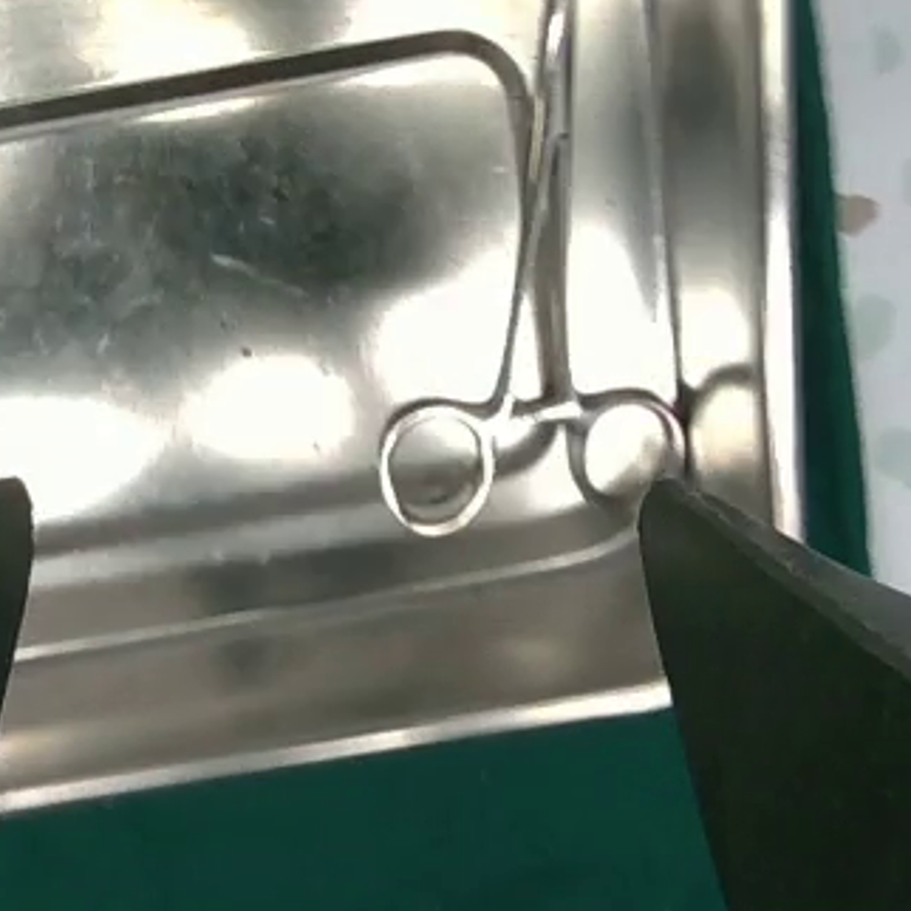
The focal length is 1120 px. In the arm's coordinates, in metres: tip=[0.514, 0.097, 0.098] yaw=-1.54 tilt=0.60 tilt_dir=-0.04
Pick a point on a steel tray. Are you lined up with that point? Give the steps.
Steel tray: pixel (106, 193)
Where the gripper would land if lowered straight down: (318, 346)
Gap right in the picture ≈ -0.042 m
Gap up in the picture ≈ 0.032 m
Picture right, in the arm's axes = (cos(yaw), sin(yaw)) = (cos(-1.54), sin(-1.54)) = (0.031, -1.000)
Picture up, in the arm's axes = (-sin(yaw), cos(yaw)) = (1.000, 0.031)
Move = gap right * picture right + gap up * picture up = -0.042 * (0.031, -1.000) + 0.032 * (1.000, 0.031) = (0.031, 0.043) m
Target = tip + move = (0.514, 0.097) + (0.031, 0.043) = (0.545, 0.140) m
Distance to move = sqrt(0.031^2 + 0.043^2) = 0.053 m
Lined up (within 0.02 m)? 0.053 >= 0.02, so no
